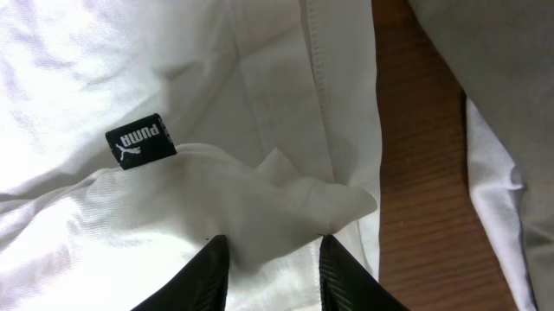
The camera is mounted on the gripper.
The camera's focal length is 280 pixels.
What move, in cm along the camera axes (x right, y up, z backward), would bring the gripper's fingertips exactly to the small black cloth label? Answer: (-5.1, 4.0, -1.2)
